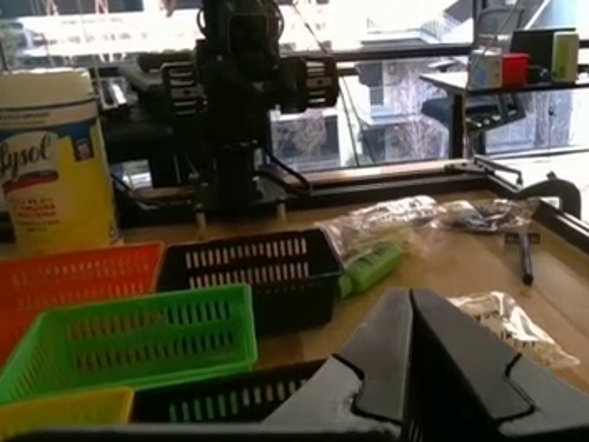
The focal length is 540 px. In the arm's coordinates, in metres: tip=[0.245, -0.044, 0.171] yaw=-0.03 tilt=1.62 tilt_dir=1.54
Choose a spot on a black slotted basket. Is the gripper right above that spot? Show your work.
Black slotted basket: at (284, 262)
Spot straight below the gripper: below the picture
Offset right in the picture: about -0.097 m
Offset up in the picture: about 0.394 m
Picture right, in the arm's axes = (cos(yaw), sin(yaw)) = (cos(-0.03), sin(-0.03)) = (1.000, -0.030)
Picture up, in the arm's axes = (-sin(yaw), cos(yaw)) = (0.030, 1.000)
Move = offset right * picture right + offset up * picture up = -0.097 * (1.000, -0.030) + 0.394 * (0.030, 1.000) = (-0.085, 0.397) m
Goal = tip + move = (0.245, -0.044) + (-0.085, 0.397) = (0.160, 0.353) m
Length of the move = sqrt((-0.085)^2 + 0.397^2) = 0.406 m
Lined up (within 0.02 m)? 0.406 >= 0.02, so no
